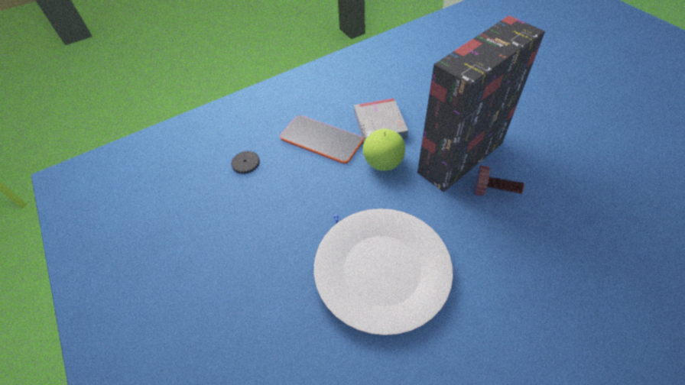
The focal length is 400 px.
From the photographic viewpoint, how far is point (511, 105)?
2.091ft

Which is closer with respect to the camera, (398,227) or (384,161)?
(398,227)

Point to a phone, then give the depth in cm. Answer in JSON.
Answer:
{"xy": [322, 139], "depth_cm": 74.2}

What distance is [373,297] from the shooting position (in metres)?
0.558

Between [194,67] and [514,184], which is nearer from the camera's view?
[514,184]

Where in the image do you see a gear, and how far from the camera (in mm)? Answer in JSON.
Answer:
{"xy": [245, 162], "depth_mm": 716}

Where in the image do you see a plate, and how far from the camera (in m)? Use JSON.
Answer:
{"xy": [383, 271], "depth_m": 0.581}

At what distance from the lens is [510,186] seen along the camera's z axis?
24.76 inches

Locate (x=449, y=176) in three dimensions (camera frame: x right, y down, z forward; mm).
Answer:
(168, -26, 635)

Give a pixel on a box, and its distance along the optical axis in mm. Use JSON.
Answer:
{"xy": [475, 99], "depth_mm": 526}

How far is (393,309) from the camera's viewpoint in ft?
1.783

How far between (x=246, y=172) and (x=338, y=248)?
227 mm

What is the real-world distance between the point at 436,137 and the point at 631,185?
0.344 m

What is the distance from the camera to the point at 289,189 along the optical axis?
686 millimetres

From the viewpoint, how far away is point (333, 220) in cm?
64.3

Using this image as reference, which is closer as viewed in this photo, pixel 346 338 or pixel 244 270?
pixel 346 338

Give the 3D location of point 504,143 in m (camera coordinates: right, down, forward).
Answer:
(0.292, -0.087, 0.724)

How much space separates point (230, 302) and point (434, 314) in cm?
28.1

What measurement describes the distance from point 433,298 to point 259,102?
522 millimetres

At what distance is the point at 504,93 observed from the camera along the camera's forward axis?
58.6cm

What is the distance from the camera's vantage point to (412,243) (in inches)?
23.76
